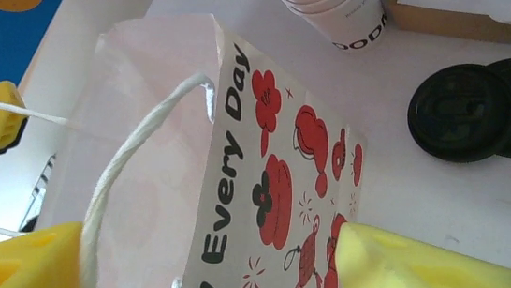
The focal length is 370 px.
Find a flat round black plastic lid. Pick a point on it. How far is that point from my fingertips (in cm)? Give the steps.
Where the fingertips would meet: at (215, 240), depth ≈ 9.4 cm
Flat round black plastic lid: at (458, 112), depth ≈ 31.3 cm
Forward = object depth - fingertip depth = 31.3 - 9.4 = 21.9 cm
Right of the fingertips ≈ 21.2 cm
Down from the fingertips ≈ -3.1 cm
Distance = sqrt(forward^2 + right^2 + down^2) = sqrt(21.9^2 + 21.2^2 + (-3.1)^2) = 30.6 cm
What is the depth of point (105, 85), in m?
0.255
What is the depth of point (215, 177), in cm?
17.7
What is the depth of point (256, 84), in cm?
21.6
